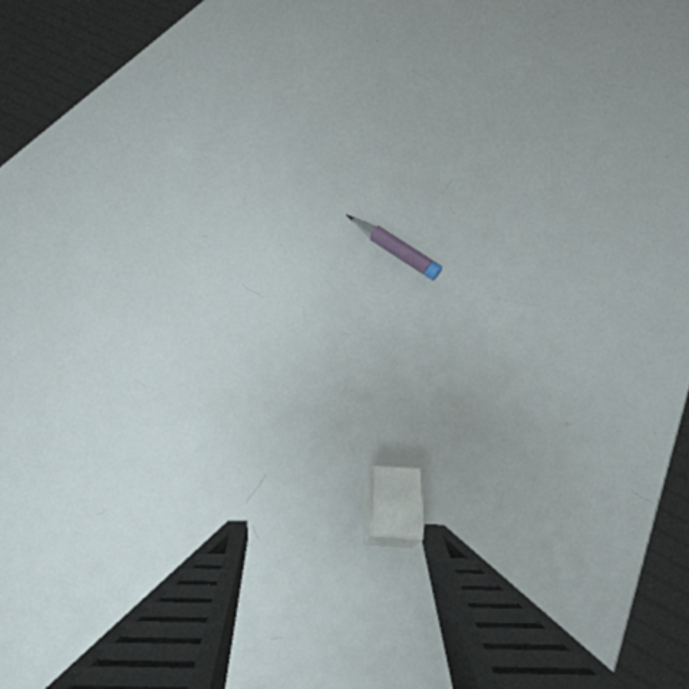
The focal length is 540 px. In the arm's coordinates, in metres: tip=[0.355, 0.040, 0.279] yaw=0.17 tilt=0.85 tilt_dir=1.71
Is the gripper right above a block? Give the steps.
Block: pixel (394, 507)
Spot straight below the gripper: (305, 591)
Offset right in the picture ≈ 0.048 m
Offset up in the picture ≈ 0.043 m
Picture right, in the arm's axes = (cos(yaw), sin(yaw)) = (cos(0.17), sin(0.17)) = (0.986, 0.169)
Picture up, in the arm's axes = (-sin(yaw), cos(yaw)) = (-0.169, 0.986)
Move = offset right × picture right + offset up × picture up = 0.048 × (0.986, 0.169) + 0.043 × (-0.169, 0.986) = (0.040, 0.051) m
Target = tip + move = (0.355, 0.040) + (0.040, 0.051) = (0.395, 0.091) m
Distance to move = √(0.040² + 0.051²) = 0.065 m
Lined up (within 0.02 m)? 0.065 ≥ 0.02, so no
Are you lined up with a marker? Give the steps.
Marker: pixel (399, 249)
Spot straight below the gripper: (305, 591)
Offset right in the picture ≈ 0.066 m
Offset up in the picture ≈ 0.242 m
Picture right, in the arm's axes = (cos(yaw), sin(yaw)) = (cos(0.17), sin(0.17)) = (0.986, 0.169)
Picture up, in the arm's axes = (-sin(yaw), cos(yaw)) = (-0.169, 0.986)
Move = offset right × picture right + offset up × picture up = 0.066 × (0.986, 0.169) + 0.242 × (-0.169, 0.986) = (0.024, 0.250) m
Target = tip + move = (0.355, 0.040) + (0.024, 0.250) = (0.379, 0.290) m
Distance to move = √(0.024² + 0.250²) = 0.251 m
Lined up (within 0.02 m)? 0.251 ≥ 0.02, so no
